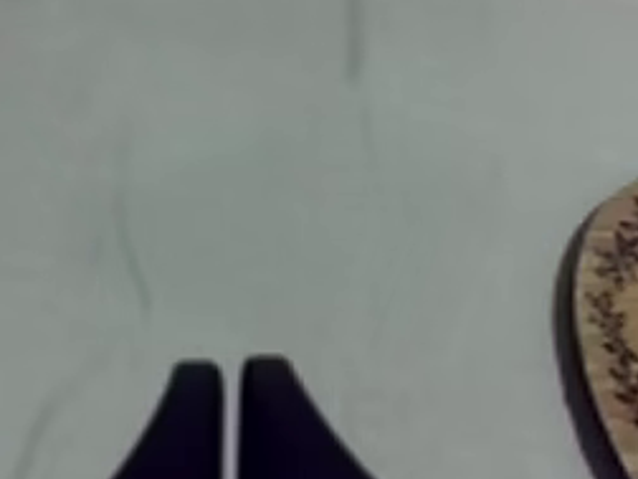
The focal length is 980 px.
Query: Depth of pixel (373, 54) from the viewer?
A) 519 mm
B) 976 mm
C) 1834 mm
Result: A) 519 mm
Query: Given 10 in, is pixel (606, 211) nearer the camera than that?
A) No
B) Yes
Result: A) No
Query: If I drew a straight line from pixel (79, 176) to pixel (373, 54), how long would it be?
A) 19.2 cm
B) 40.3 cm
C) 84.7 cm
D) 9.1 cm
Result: A) 19.2 cm
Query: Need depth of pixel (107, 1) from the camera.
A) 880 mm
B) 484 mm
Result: B) 484 mm
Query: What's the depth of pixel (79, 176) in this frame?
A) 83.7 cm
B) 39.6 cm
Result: B) 39.6 cm
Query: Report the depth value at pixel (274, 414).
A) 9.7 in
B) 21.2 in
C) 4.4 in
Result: C) 4.4 in
